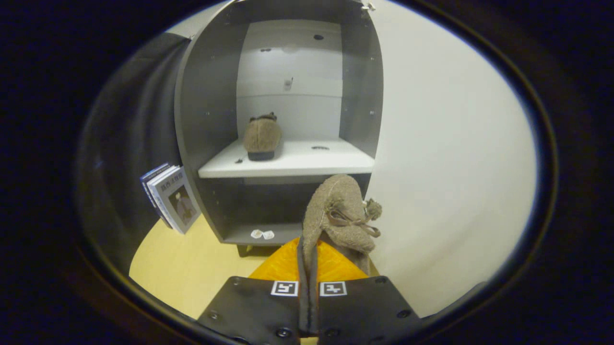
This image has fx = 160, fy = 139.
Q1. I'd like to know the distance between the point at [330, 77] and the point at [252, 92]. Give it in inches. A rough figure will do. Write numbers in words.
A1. Ten inches.

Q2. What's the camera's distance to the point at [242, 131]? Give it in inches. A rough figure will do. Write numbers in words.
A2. Seventeen inches.

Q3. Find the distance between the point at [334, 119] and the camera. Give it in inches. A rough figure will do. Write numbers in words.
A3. Eighteen inches.

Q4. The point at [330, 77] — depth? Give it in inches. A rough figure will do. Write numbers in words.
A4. Fifteen inches.

